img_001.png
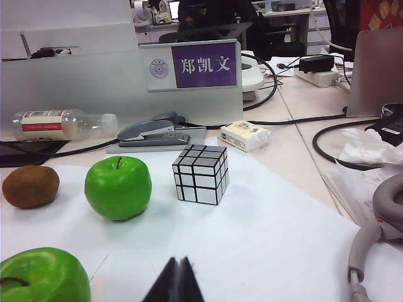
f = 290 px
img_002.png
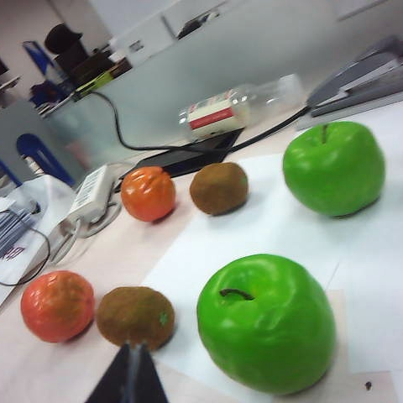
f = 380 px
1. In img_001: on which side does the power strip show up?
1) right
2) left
1)
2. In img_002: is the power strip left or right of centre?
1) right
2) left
2)
